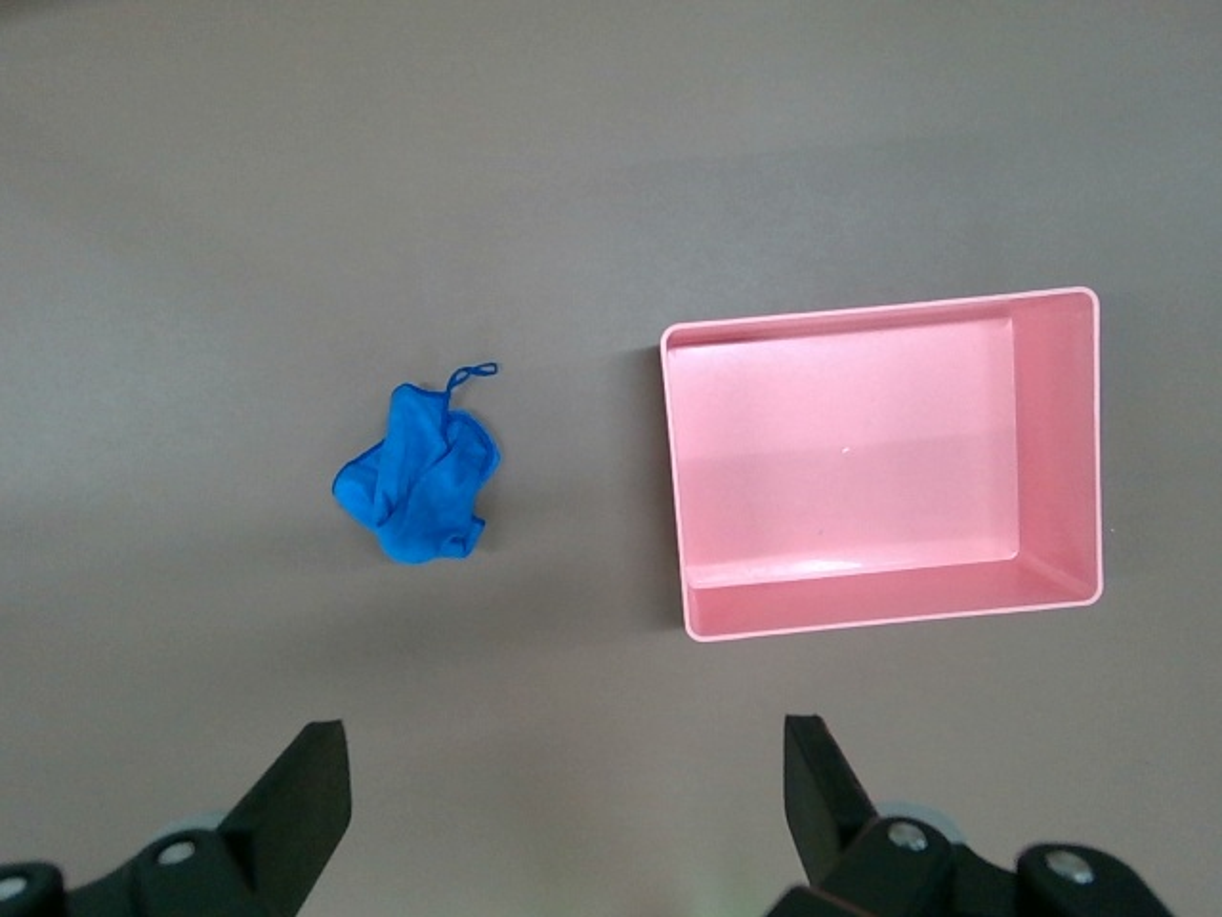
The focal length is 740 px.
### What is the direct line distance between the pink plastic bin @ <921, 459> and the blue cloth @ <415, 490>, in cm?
43.6

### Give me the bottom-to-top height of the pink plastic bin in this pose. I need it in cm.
8.1

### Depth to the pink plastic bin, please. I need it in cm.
64.1

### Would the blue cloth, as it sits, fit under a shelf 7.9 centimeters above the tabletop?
Yes

